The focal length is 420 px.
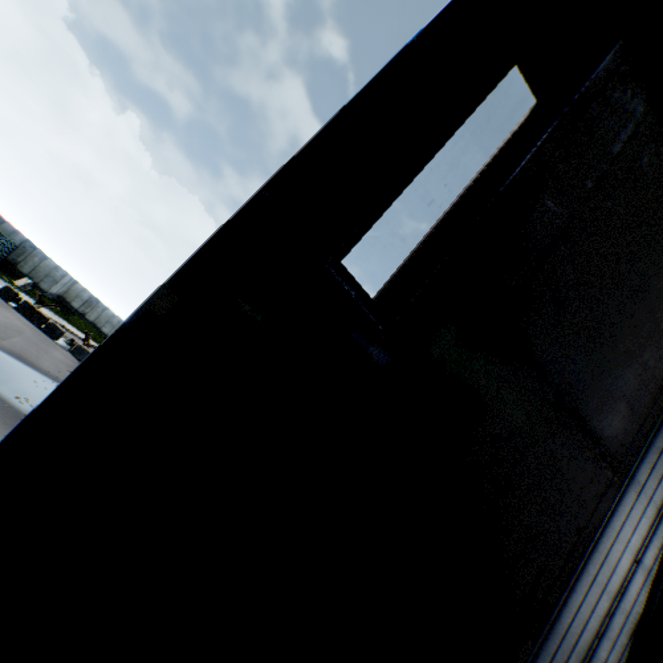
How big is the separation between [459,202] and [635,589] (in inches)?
294

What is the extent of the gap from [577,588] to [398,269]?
596 centimetres

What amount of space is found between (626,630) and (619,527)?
6.26 feet

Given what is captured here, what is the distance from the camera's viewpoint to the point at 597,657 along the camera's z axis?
7.45m

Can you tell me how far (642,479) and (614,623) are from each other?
2.46 m

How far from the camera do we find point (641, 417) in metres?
6.80

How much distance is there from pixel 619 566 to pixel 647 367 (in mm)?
3521

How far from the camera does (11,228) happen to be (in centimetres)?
3950

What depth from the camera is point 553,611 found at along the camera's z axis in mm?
6232

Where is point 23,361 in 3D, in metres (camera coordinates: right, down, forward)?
(-12.51, 1.17, 16.22)

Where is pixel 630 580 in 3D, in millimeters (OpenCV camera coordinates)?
(5091, 4264, 7796)

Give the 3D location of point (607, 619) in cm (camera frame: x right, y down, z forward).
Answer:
(456, 480, 754)

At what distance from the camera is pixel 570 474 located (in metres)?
6.07

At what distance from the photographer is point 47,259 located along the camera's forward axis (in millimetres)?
41091

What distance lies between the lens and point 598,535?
7299 millimetres

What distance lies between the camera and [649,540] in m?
8.01

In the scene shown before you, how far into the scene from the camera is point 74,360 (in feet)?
83.5
